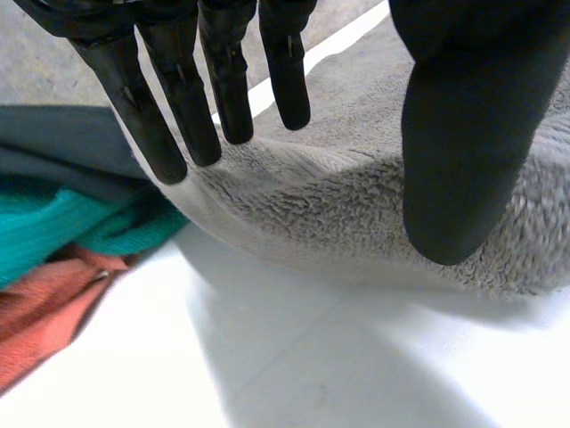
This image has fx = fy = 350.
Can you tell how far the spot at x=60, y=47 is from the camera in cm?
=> 51.1 cm from the camera.
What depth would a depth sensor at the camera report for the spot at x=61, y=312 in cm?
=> 22.9 cm, roughly.
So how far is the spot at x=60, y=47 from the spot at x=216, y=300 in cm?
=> It comes to 52.4 cm.
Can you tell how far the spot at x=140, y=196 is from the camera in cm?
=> About 25.7 cm from the camera.
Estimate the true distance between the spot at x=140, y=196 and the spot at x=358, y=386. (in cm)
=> It comes to 20.3 cm.
